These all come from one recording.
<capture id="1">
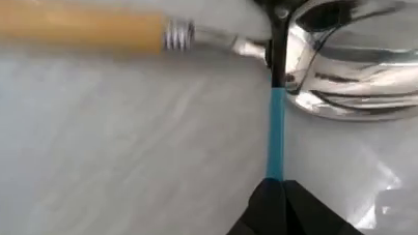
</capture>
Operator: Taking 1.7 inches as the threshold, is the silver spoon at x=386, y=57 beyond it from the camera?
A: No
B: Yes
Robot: B
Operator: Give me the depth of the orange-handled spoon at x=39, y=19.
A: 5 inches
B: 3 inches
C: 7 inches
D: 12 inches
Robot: A
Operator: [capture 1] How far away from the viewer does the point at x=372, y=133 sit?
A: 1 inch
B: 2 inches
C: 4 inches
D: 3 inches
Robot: C
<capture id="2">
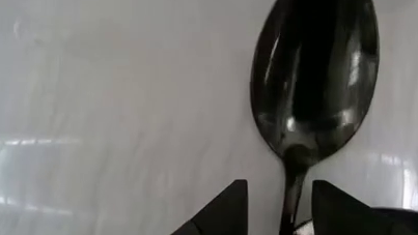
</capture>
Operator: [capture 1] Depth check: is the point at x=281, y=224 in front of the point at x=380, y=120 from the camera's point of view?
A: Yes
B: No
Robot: A
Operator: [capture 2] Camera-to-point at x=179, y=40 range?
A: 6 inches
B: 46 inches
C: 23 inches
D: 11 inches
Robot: A
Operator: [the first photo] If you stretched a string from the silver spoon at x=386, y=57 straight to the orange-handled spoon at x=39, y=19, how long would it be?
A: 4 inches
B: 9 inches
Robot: A
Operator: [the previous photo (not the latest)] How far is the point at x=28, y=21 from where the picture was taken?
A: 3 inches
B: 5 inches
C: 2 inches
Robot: B
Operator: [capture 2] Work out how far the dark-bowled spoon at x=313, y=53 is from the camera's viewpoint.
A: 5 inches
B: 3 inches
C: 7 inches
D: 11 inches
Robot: A
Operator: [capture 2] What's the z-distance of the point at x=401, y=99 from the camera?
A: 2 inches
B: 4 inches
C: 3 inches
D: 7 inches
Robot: B
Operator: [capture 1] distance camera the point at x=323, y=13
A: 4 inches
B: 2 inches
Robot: A
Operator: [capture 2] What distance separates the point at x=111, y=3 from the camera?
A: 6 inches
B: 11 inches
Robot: A
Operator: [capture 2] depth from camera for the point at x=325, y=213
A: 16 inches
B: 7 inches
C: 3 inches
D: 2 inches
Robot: C
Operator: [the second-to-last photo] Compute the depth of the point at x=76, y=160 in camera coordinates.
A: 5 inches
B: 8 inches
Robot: A
